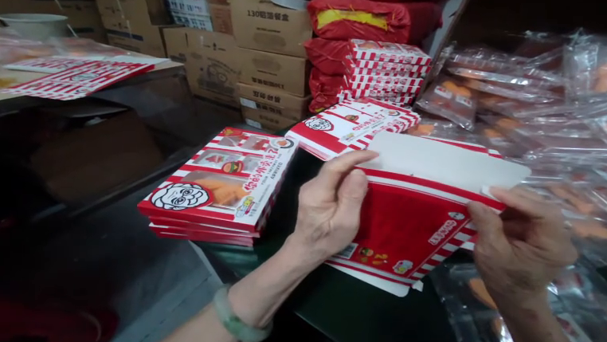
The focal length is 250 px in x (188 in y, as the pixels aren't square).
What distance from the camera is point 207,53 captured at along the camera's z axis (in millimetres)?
1604

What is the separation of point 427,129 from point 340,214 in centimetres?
47.1

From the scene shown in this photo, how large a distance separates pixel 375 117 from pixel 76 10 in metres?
2.713

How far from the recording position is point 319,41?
105.0cm

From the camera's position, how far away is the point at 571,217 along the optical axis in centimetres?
38.0

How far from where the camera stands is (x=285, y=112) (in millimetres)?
1541

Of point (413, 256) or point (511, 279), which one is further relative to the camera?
point (413, 256)

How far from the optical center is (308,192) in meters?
0.202

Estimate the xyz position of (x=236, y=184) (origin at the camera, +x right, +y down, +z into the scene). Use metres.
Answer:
(-0.082, 0.021, 0.334)

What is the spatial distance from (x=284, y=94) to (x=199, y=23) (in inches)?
42.02

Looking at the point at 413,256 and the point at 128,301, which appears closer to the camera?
the point at 413,256

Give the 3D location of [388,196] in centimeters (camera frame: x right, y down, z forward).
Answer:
(7.7, 3.0, 22.8)

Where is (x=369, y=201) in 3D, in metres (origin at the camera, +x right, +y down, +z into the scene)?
(0.062, 0.037, 0.239)

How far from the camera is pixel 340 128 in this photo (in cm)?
46.1

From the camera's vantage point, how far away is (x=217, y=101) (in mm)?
1862

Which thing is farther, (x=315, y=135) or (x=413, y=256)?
(x=315, y=135)

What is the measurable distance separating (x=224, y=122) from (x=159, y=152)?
760 mm

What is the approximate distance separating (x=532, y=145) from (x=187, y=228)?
599mm

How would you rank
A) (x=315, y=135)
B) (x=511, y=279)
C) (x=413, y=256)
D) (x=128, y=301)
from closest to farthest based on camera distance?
(x=511, y=279)
(x=413, y=256)
(x=315, y=135)
(x=128, y=301)

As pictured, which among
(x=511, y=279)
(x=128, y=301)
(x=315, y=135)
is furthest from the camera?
(x=128, y=301)

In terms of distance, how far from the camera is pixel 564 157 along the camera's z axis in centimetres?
39.7

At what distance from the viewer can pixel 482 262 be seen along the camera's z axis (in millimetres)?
201

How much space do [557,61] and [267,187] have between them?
31.05 inches
